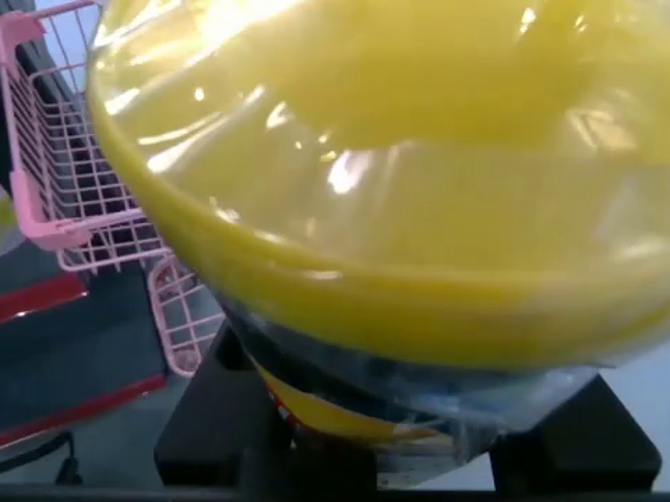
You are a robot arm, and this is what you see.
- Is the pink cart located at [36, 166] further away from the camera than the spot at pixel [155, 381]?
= No.
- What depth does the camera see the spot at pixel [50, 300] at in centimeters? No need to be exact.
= 64
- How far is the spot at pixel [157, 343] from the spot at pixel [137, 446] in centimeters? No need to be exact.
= 21
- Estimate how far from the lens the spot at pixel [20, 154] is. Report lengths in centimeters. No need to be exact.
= 46
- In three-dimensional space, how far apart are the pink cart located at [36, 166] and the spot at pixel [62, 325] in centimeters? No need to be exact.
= 61
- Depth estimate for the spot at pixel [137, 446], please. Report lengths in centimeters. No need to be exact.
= 95
